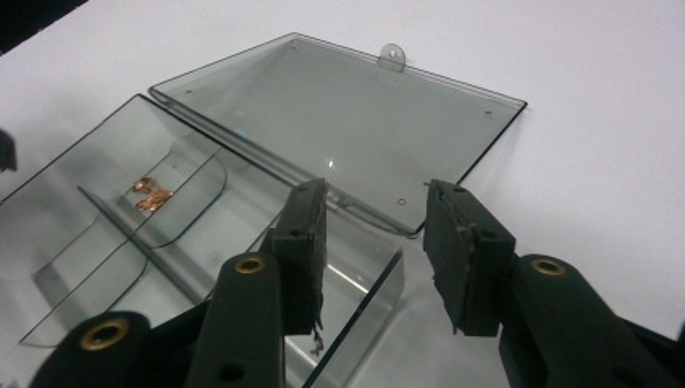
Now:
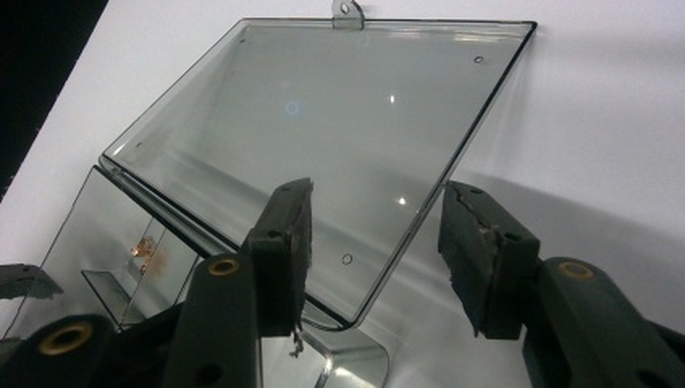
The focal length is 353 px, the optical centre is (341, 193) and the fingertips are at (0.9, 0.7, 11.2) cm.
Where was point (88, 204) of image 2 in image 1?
[117, 124]
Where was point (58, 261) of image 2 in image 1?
[60, 169]
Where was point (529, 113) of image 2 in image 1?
[517, 155]
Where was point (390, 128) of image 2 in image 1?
[415, 140]
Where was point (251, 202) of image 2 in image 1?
[283, 165]
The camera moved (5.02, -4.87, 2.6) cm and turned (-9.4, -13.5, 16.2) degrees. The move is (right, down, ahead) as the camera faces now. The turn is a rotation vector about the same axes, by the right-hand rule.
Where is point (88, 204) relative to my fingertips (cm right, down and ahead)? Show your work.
Same point in image 1: (117, 124)
Lens distortion: small
With the camera's turn undone = (117, 124) rotated by (9.4, 13.5, -16.2) degrees = (198, 124)
Disparity in x = 198 - 88 = 110 px
Pixels from centre = 198 - 341 = -143 px
Depth = (focal length × move right - pixels from centre × move ahead) / disparity = (353 × 5.02 - (-143) × 2.6) / 110 = (1772.06 - (-371.8)) / 110 = 2143.86 / 110 = 19.5 cm
Right of the camera ≈ -14.2 cm
Down from the camera ≈ 0.6 cm
Offset = (right, down, depth) - fingertips = (-14.2, 0.6, 19.5) - (0.9, 0.7, 11.2) = (-15.1, -0.1, 8.3) cm
Is that point where the fingertips would close? no
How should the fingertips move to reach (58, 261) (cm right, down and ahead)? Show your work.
Same point in image 1: (60, 169)
Lens distortion: small
With the camera's turn undone = (60, 169) rotated by (9.4, 13.5, -16.2) degrees = (170, 177)
Disparity in x = 170 - 58 = 112 px
Pixels from centre = 170 - 341 = -171 px
Depth = (focal length × move right - pixels from centre × move ahead) / disparity = (353 × 5.02 - (-171) × 2.6) / 112 = (1772.06 - (-444.6)) / 112 = 2216.66 / 112 = 19.8 cm
Right of the camera ≈ -16.1 cm
Down from the camera ≈ 3.8 cm
Offset = (right, down, depth) - fingertips = (-16.1, 3.8, 19.8) - (0.9, 0.7, 11.2) = (-17.0, 3.1, 8.6) cm
Is that point where the fingertips would close? no
